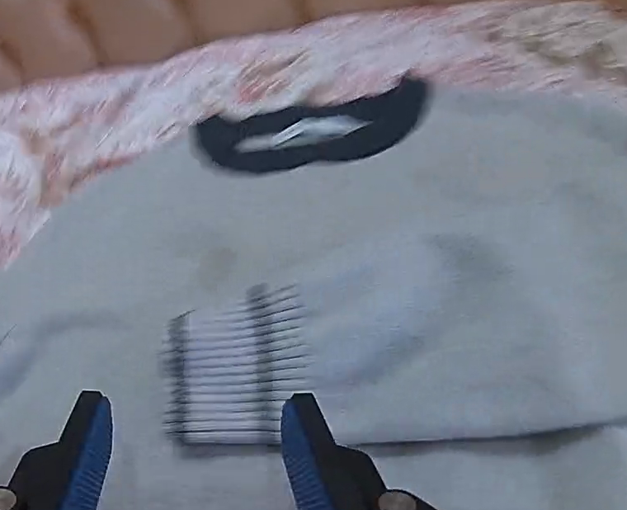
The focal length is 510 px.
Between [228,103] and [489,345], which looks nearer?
[489,345]

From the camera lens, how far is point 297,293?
17.9cm

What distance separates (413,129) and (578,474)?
7.55 inches

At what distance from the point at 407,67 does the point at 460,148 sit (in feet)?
0.392

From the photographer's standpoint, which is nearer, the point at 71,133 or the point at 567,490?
the point at 567,490

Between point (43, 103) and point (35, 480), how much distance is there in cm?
53.7

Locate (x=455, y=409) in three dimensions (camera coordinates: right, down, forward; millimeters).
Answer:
(47, 47, 151)

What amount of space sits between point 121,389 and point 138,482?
0.041 m

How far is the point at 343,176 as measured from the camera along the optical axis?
255 millimetres

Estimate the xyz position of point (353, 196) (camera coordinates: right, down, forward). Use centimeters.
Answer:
(2.0, -2.7, 24.2)

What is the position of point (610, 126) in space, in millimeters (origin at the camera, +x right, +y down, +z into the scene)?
(164, -68, 236)

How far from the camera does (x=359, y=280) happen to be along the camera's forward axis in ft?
0.582

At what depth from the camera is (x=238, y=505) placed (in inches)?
5.66

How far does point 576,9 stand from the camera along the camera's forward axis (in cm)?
39.4

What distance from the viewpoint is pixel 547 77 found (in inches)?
12.02

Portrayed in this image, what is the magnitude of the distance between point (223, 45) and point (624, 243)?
428 millimetres

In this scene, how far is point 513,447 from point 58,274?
0.227 metres

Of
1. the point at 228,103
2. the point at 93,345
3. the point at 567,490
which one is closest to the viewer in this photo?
the point at 567,490

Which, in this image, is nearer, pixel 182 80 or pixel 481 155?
pixel 481 155

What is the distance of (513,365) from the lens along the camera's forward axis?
15.6 centimetres

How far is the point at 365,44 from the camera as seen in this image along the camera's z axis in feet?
1.249

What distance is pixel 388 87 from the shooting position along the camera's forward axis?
319 mm

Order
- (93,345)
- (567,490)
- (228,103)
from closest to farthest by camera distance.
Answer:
(567,490), (93,345), (228,103)
